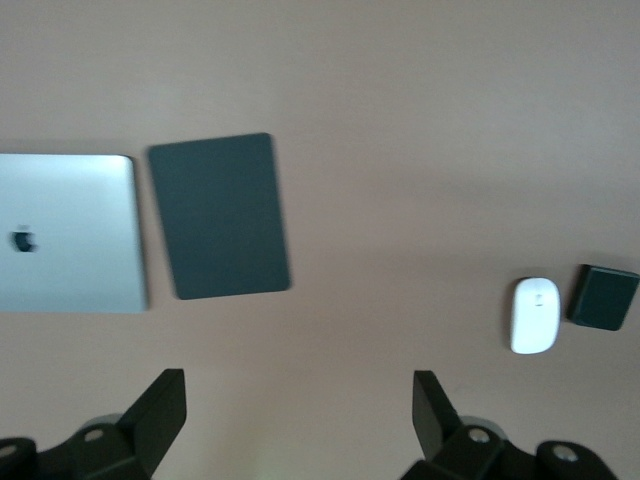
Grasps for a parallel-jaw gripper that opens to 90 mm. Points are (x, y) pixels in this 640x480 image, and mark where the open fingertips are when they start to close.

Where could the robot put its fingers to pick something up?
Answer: [[500, 316], [560, 292]]

